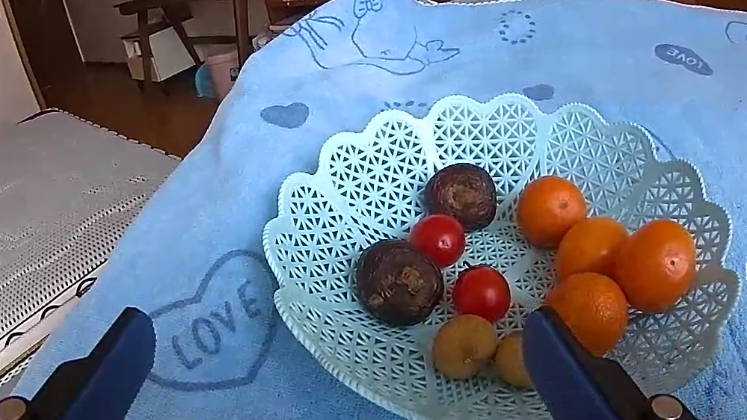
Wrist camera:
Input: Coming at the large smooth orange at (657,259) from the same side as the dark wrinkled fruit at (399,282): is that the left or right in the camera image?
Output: left
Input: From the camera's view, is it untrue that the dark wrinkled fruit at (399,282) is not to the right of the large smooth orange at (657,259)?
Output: no
